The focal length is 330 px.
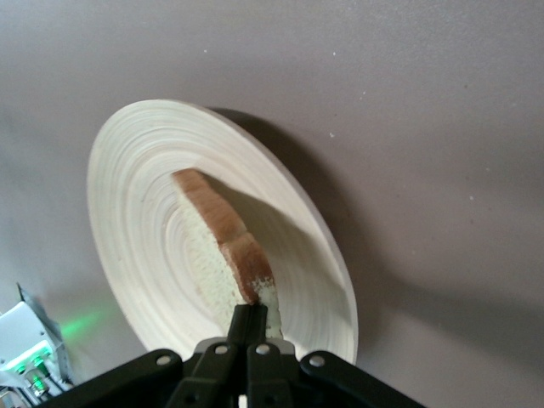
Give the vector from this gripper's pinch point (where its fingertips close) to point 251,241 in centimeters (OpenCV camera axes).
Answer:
(-0.1, -4.1, 0.2)

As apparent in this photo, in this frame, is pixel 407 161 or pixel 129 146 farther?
pixel 129 146

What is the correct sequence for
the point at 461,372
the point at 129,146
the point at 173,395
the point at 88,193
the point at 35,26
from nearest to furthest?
1. the point at 173,395
2. the point at 461,372
3. the point at 129,146
4. the point at 88,193
5. the point at 35,26

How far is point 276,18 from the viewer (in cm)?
19.9

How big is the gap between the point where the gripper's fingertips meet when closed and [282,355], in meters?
0.045

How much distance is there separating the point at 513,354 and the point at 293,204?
14.8 cm

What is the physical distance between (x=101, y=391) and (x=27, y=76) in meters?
0.463

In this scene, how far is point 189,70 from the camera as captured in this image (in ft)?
0.828

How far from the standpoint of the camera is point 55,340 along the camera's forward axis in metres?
0.715

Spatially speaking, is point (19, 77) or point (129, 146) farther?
point (19, 77)

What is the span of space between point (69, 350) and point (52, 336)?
0.059m

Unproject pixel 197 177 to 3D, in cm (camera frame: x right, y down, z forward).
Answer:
(-5.0, -1.8, 21.4)

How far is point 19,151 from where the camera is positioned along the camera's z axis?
0.502 m

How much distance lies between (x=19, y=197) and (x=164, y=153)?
1.510 feet

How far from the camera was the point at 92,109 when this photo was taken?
348 millimetres

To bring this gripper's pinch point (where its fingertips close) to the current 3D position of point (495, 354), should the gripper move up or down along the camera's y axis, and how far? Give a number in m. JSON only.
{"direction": "down", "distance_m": 0.026}

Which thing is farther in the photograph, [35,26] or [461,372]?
[35,26]

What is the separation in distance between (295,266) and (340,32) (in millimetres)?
146

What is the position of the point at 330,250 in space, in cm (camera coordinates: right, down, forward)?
(3.2, 2.6, 18.9)

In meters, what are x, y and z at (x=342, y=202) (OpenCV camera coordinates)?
(0.044, -0.002, 0.213)

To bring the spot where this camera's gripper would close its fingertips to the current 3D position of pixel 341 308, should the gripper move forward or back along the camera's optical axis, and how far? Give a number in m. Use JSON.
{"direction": "forward", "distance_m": 0.038}

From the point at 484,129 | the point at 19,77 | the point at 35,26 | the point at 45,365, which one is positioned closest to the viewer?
the point at 484,129

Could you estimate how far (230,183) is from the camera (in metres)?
0.239

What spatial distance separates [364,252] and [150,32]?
23.8 cm

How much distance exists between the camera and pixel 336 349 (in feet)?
0.714

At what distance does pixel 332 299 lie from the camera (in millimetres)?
207

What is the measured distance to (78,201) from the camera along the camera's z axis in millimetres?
436
